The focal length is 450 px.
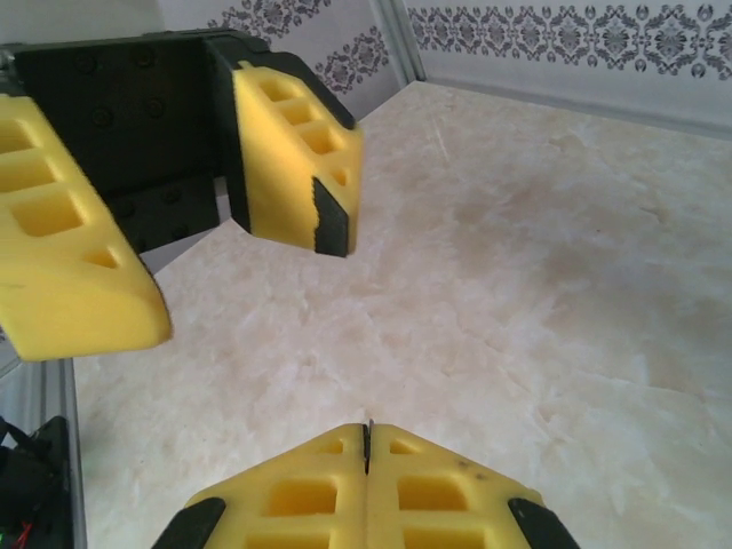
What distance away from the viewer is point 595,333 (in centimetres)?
35.4

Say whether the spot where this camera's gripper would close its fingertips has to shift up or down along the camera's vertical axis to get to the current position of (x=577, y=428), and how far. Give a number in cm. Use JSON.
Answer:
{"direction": "down", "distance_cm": 6.9}

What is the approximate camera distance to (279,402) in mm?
433

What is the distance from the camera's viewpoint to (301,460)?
0.075 metres

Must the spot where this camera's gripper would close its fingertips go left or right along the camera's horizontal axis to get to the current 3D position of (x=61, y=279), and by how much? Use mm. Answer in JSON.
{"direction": "left", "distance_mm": 56}

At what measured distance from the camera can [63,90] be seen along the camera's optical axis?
123 millimetres

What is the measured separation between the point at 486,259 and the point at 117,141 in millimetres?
370

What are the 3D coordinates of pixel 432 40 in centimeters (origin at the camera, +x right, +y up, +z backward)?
(11.1, 39.8, -74.6)

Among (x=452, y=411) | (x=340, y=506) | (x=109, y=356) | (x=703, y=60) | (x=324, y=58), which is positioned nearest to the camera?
(x=340, y=506)

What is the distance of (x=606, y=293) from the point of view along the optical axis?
0.373m

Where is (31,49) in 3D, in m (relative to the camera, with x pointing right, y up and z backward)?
(-0.087, 0.060, -0.116)

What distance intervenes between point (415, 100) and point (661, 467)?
633 mm

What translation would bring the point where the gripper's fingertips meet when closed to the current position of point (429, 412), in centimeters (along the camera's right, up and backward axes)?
(5.1, -7.3, -27.2)

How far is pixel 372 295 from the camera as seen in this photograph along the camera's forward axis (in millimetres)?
480

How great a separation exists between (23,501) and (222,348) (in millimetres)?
232

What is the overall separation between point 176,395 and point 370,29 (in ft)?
2.149

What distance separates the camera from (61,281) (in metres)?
0.081

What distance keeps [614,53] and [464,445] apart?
0.466 m

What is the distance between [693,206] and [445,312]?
23.8cm

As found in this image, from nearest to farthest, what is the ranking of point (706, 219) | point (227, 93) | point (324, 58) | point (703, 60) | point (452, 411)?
point (227, 93)
point (452, 411)
point (706, 219)
point (703, 60)
point (324, 58)

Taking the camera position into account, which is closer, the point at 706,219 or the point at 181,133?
the point at 181,133

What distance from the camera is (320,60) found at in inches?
29.36

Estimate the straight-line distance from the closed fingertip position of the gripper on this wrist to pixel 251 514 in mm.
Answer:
37

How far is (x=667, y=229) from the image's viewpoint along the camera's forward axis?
0.390 meters

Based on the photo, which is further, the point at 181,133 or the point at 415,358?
the point at 415,358

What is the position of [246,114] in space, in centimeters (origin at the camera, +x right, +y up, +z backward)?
(-3.6, 4.9, -13.5)
